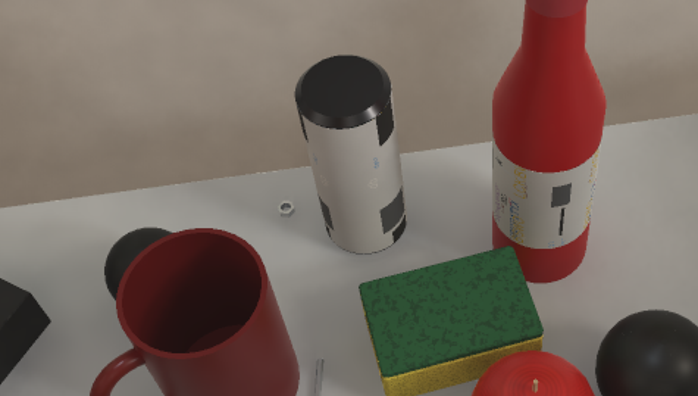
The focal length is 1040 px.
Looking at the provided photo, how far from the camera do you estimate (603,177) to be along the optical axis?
2.230 feet

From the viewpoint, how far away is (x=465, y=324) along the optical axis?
58.4 cm

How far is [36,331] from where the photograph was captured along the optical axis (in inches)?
25.73

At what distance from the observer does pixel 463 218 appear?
674 millimetres

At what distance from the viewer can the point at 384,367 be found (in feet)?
1.886

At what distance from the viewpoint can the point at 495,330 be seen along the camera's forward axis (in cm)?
58.0

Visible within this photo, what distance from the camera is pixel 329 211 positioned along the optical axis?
0.635 meters

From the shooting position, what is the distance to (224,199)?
27.73 inches
